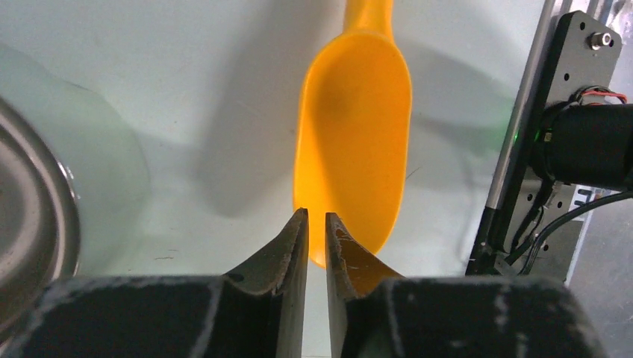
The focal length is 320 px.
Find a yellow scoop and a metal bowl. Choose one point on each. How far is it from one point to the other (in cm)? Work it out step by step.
Yellow scoop: pixel (354, 104), depth: about 17.6 cm
Metal bowl: pixel (38, 209), depth: about 14.4 cm
Difference in the image plane: about 15.7 cm
Depth difference = 17.6 - 14.4 = 3.2 cm
Straight-line distance = sqrt(difference in the image plane^2 + depth difference^2) = sqrt(15.7^2 + 3.2^2) = 16.0 cm
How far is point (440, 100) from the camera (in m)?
0.230
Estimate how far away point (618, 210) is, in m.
0.325
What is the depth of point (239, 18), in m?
0.175
